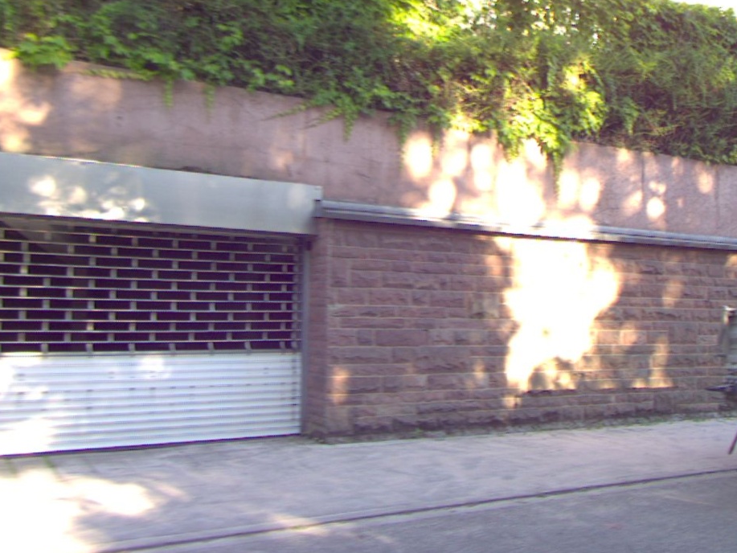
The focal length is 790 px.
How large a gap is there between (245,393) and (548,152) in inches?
199

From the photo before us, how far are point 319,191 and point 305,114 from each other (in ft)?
2.76

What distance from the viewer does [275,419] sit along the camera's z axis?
8.45 meters

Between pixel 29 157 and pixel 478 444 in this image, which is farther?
pixel 478 444

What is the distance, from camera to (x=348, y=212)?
8.31m

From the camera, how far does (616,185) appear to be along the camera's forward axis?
1110 centimetres

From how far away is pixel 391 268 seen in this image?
28.2 feet

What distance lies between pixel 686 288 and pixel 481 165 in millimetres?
3426

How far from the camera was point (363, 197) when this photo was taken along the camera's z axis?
9.18m

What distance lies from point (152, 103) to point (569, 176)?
5570 mm

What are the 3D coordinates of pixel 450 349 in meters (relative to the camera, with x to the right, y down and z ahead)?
(0.93, 0.79, 8.93)

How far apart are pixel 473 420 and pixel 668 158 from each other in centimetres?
520

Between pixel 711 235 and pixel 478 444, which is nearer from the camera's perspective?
pixel 478 444

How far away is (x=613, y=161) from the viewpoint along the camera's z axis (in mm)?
11081

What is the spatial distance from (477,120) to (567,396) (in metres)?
3.49

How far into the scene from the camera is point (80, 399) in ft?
24.4

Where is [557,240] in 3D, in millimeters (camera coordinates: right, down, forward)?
(2330, -426, 9769)

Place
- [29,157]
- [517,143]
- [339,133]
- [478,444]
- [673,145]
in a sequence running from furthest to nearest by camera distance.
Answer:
[673,145], [517,143], [339,133], [478,444], [29,157]

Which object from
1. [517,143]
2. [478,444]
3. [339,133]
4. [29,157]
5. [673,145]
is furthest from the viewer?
[673,145]

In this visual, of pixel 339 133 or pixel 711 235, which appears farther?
pixel 711 235

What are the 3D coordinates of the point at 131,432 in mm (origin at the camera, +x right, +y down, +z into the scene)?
(-2318, 1459, 7711)

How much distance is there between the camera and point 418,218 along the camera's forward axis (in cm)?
870

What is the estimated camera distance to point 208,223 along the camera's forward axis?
8.12 m
